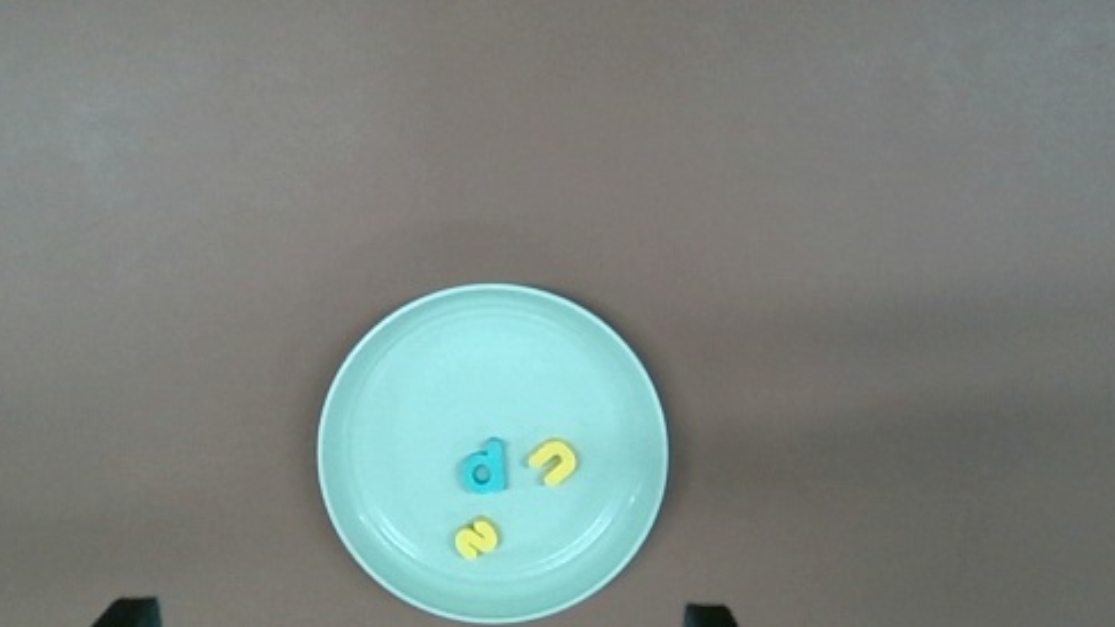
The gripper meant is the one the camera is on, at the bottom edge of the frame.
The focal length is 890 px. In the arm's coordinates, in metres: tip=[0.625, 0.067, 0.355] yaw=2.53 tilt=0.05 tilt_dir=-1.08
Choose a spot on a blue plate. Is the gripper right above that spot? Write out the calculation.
Blue plate: pixel (475, 376)
Going straight down, the gripper lands at: (491, 347)
Error right in the picture ≈ -0.010 m
Error up in the picture ≈ -0.017 m
Picture right, in the arm's axes = (cos(yaw), sin(yaw)) = (cos(2.53), sin(2.53)) = (-0.819, 0.574)
Picture up, in the arm's axes = (-sin(yaw), cos(yaw)) = (-0.574, -0.819)
Move = error right × picture right + error up × picture up = -0.010 × (-0.819, 0.574) + (-0.017) × (-0.574, -0.819) = (0.018, 0.008) m
Target = tip + move = (0.625, 0.067) + (0.018, 0.008) = (0.643, 0.075) m
Length of the move = √(0.018² + 0.008²) = 0.01970 m
Lined up (within 0.02 m)? 0.01970 < 0.02, so yes
